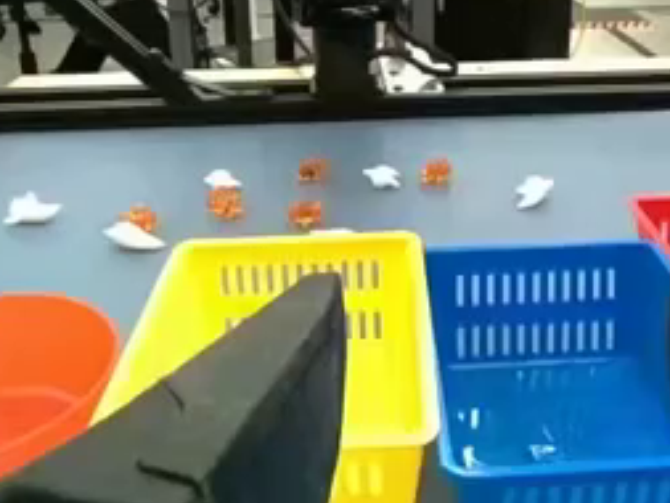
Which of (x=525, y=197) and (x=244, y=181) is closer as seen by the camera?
(x=525, y=197)

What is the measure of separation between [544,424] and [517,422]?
1.1 cm

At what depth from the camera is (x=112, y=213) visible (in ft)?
1.954

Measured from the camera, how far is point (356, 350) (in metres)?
0.413

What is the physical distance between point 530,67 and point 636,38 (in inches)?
133.67

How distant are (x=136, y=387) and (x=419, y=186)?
32.6cm

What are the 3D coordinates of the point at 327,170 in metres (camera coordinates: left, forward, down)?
(0.005, 0.654, -0.062)

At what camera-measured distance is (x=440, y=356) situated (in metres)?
0.403

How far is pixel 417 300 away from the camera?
332mm

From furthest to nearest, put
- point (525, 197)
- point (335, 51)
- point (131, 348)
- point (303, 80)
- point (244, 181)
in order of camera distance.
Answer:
point (303, 80) > point (335, 51) > point (244, 181) > point (525, 197) > point (131, 348)

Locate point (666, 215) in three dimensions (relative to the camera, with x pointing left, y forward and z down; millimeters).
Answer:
(-171, 430, -18)

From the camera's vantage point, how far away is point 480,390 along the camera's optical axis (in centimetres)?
38.3

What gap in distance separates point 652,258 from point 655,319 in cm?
2.7

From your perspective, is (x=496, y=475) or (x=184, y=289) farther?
(x=184, y=289)

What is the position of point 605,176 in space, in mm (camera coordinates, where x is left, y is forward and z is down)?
(-197, 612, -55)

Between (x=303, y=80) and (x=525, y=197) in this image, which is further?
(x=303, y=80)

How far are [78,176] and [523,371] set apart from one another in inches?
15.93

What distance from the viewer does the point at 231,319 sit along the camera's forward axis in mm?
414

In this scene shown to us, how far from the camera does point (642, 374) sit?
376 mm

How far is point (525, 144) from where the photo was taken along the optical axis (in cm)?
68.4

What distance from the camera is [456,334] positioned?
1.312ft

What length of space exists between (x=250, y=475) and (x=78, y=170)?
0.642 meters

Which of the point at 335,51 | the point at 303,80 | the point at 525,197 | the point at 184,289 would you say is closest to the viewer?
the point at 184,289
